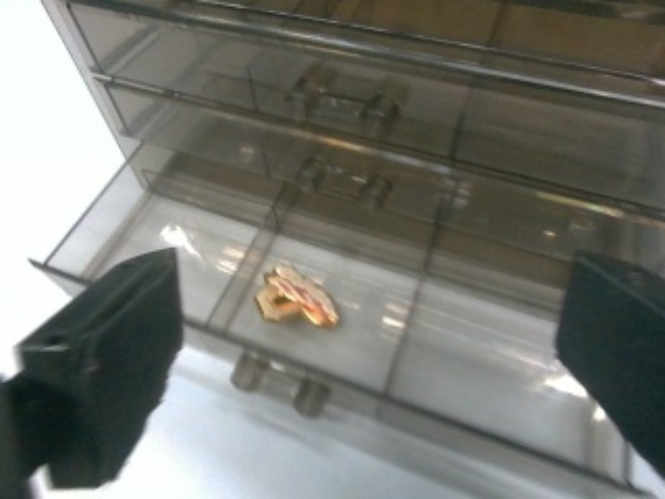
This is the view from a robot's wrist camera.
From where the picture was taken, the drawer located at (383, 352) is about 18.3 cm away.
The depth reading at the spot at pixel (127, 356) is 6.9 cm.
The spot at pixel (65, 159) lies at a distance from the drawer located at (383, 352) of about 21.0 cm.
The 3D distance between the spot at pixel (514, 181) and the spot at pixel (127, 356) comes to 12.1 cm.
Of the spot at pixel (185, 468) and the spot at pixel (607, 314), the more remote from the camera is the spot at pixel (185, 468).
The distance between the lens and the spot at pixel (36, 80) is 30.0 cm.
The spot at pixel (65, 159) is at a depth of 25.5 cm.
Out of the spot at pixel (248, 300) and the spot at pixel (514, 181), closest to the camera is the spot at pixel (514, 181).
